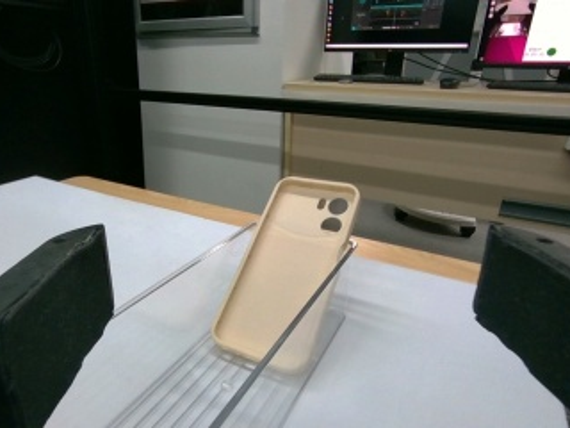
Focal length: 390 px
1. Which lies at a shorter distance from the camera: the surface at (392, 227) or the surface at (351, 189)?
The surface at (351, 189)
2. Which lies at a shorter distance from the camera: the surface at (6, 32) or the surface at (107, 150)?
The surface at (6, 32)
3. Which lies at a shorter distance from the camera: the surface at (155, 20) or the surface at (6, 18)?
The surface at (6, 18)
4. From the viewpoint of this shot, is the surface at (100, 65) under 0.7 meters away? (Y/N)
N
